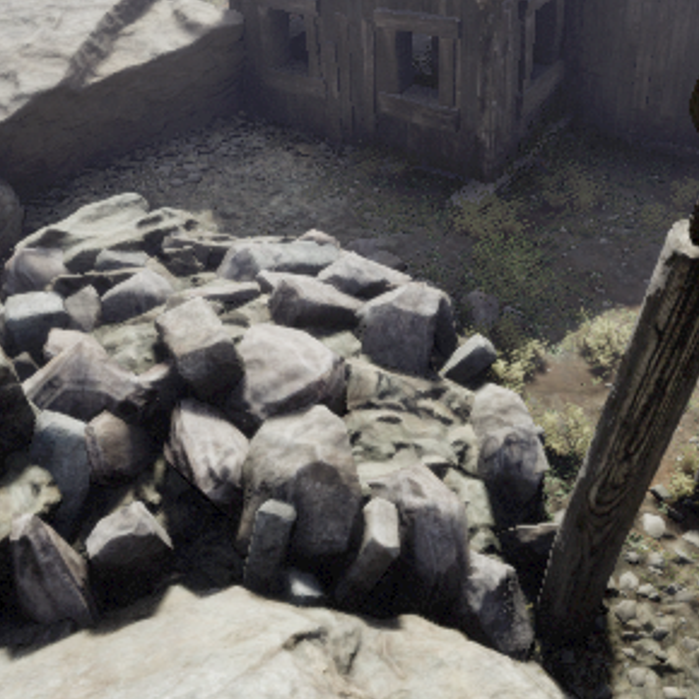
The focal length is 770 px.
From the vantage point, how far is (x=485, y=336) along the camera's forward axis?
8.45 m

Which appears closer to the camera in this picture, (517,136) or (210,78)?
(517,136)

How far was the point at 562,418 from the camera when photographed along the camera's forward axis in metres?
7.54

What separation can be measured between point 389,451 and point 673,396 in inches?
118

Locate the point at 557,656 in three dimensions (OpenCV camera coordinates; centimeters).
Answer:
(161, 238, 580)

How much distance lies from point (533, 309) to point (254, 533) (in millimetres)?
4832

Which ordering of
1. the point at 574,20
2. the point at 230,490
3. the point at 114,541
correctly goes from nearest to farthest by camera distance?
1. the point at 114,541
2. the point at 230,490
3. the point at 574,20

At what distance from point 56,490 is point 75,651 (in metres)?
1.43

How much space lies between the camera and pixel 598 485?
15.5 feet

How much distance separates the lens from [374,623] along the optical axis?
212 inches

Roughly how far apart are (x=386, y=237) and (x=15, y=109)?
4989mm

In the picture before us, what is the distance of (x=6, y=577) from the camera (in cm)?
563

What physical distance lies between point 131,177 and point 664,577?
9236 mm

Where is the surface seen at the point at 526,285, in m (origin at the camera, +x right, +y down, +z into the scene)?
(2.11, -0.73, 9.13)

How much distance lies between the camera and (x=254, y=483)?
19.3ft

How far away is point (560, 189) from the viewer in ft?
36.2

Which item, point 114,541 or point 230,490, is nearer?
point 114,541

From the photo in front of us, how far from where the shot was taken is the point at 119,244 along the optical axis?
28.8 feet

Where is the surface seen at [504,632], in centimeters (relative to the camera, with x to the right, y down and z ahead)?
(115, 210, 557)

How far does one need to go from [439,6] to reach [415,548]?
24.1ft

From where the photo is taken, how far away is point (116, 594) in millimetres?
5702

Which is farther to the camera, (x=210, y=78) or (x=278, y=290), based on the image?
(x=210, y=78)

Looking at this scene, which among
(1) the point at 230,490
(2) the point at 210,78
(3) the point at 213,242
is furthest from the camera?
(2) the point at 210,78
